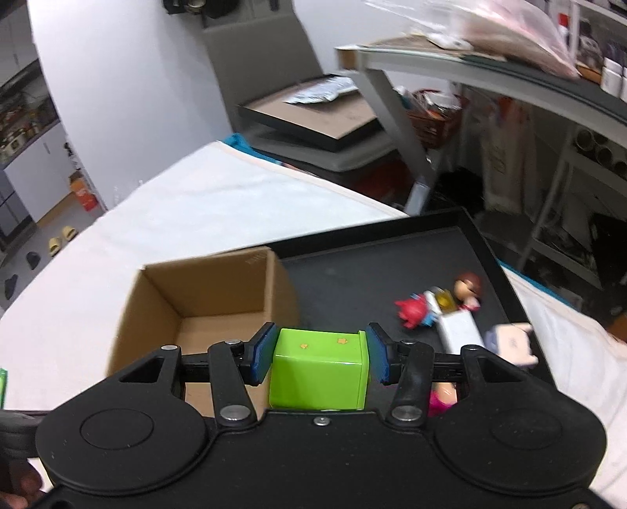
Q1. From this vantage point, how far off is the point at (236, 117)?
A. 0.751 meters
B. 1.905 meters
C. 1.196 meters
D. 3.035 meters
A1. A

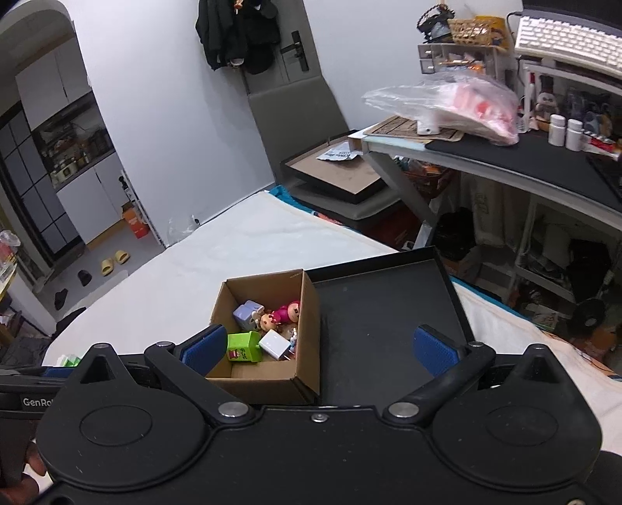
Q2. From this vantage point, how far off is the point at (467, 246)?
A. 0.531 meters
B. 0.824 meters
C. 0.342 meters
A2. B

